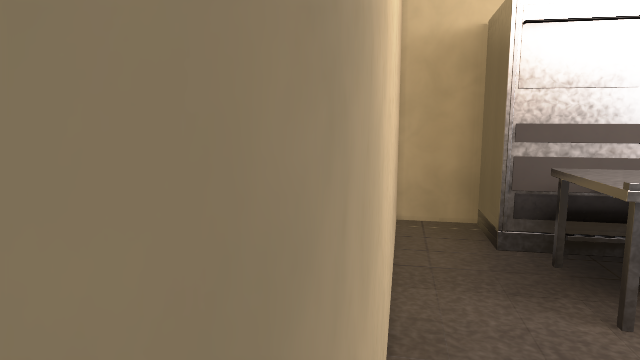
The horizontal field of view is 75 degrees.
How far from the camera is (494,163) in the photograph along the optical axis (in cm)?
391.2

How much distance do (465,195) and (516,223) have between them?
3.637 ft

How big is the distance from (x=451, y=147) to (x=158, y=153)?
4893 millimetres

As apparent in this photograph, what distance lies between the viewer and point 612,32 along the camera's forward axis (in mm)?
3325

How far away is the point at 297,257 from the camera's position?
194 mm

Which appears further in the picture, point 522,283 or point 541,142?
point 541,142

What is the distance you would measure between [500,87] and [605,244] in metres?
1.616

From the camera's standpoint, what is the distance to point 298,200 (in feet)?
0.631

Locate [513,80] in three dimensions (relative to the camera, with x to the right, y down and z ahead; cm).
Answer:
(162.8, -83.7, 350.2)

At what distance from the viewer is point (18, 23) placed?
0.051m

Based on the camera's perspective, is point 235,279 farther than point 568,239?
No

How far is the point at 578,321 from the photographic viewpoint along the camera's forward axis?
238.6cm

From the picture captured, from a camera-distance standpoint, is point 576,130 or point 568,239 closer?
point 568,239

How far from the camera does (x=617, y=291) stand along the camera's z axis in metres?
2.821

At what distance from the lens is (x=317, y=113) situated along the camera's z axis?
0.752ft

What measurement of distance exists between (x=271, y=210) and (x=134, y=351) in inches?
3.21

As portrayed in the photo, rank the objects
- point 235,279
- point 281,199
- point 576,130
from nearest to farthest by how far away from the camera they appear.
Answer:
point 235,279 < point 281,199 < point 576,130

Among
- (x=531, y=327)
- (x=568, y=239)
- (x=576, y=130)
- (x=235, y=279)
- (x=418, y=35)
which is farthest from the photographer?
(x=418, y=35)

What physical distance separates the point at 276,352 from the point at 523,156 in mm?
3846

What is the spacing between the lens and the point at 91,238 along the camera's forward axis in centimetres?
6.4

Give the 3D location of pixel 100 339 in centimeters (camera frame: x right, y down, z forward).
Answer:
(-3.5, 2.5, 6.6)

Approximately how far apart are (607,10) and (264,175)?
4.145 metres

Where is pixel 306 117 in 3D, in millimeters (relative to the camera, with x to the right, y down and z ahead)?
(-7, -31, 203)
